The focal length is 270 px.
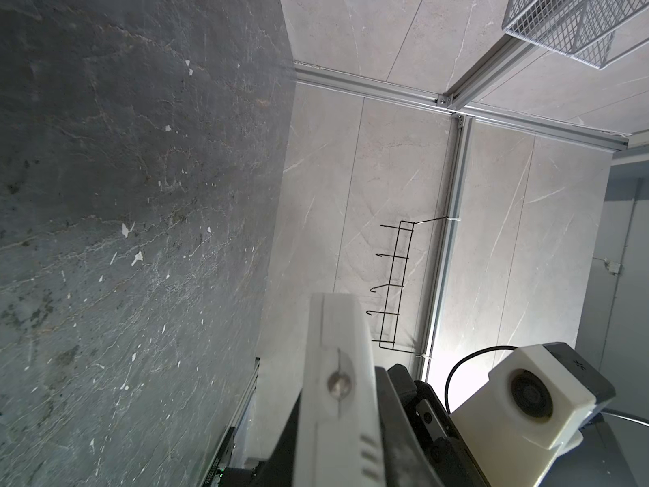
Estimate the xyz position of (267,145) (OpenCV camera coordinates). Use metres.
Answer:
(-0.101, -0.170, 0.503)

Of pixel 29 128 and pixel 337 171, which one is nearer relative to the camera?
pixel 29 128

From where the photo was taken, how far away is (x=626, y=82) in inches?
18.87

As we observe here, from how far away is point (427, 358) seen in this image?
77.1 centimetres

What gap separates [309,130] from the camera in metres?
0.737

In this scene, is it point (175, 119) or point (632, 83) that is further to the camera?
point (632, 83)

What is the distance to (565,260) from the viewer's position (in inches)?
30.03

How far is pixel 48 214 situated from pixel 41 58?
0.062m

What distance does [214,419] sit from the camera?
1.504ft

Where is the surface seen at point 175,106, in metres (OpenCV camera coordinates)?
(-0.112, -0.097, 0.213)

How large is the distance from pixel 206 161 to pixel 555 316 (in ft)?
3.290

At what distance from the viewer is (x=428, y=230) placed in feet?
2.495

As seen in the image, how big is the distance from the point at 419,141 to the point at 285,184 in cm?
39.2

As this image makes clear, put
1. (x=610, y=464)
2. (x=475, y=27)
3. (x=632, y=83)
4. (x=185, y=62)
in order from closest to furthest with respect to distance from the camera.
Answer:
1. (x=610, y=464)
2. (x=185, y=62)
3. (x=475, y=27)
4. (x=632, y=83)

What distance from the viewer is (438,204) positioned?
754 millimetres

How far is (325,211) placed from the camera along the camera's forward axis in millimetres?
764

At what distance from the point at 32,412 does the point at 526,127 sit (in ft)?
3.223

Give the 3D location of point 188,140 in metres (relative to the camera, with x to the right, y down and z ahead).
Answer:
(-0.114, -0.083, 0.240)

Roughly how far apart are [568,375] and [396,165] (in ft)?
2.246

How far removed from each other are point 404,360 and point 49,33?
0.868 metres

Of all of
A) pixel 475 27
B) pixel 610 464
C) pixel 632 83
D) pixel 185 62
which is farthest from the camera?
pixel 632 83

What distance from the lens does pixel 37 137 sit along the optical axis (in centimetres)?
12.5

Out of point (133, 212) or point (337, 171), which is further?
point (337, 171)
